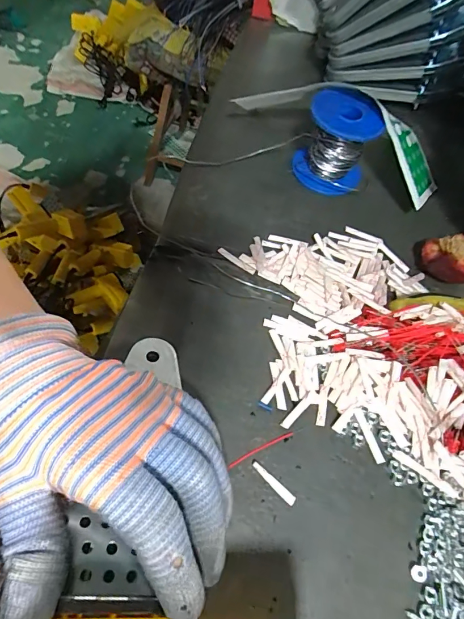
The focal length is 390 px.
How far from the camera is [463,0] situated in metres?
0.365

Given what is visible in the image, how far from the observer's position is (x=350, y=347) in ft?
0.890

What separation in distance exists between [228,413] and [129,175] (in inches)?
54.64

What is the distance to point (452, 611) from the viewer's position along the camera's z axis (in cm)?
20.2

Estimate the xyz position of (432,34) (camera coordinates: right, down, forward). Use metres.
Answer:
(0.193, -0.265, 0.388)

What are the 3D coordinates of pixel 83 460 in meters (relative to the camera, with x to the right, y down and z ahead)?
(-0.057, 0.058, 0.149)

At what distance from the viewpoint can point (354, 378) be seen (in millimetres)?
258

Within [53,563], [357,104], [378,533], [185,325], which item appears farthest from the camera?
[357,104]

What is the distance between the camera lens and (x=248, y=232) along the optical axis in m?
0.321

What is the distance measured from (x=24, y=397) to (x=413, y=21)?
45.4 cm

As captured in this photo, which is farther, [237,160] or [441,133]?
[441,133]

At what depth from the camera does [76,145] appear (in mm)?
1499

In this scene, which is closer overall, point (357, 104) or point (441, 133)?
point (357, 104)

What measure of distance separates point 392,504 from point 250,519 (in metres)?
0.084

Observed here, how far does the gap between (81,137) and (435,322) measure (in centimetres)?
158.9

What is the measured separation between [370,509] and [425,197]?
26.7cm

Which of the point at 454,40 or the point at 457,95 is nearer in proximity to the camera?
the point at 454,40

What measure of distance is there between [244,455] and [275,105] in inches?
13.94

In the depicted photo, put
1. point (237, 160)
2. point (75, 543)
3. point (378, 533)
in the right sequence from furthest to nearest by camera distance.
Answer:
point (237, 160) → point (378, 533) → point (75, 543)

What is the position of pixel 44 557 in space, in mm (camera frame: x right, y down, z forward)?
(-74, 98, 153)

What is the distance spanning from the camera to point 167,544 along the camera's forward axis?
145 millimetres

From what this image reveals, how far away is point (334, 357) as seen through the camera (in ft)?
0.874

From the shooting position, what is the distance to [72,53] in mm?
1654
